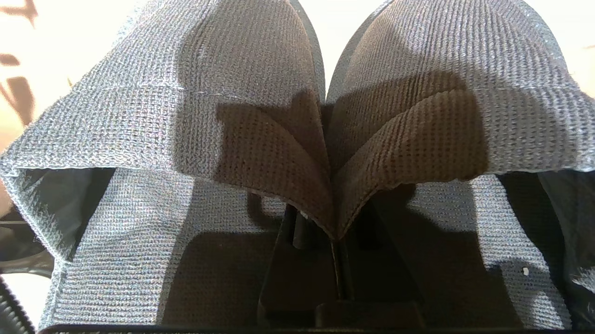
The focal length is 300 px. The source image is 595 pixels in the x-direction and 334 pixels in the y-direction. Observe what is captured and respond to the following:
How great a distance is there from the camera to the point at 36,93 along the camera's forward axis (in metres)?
0.417

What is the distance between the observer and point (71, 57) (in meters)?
0.399

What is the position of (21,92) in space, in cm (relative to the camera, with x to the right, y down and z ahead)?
(-38.9, -10.4, 41.6)

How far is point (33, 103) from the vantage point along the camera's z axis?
42.3cm

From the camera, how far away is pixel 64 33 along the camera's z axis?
0.387 metres

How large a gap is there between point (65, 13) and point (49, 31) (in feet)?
0.113

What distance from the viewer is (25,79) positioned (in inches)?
16.09

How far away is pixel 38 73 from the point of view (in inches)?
15.96

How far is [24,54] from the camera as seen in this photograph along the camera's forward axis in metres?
0.395

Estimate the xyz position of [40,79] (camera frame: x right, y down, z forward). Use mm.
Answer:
(-357, -120, 409)

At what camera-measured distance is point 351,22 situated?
1.213ft

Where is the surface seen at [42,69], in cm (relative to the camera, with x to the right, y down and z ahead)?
(-35.0, -13.1, 40.4)

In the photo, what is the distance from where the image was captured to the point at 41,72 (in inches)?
15.96
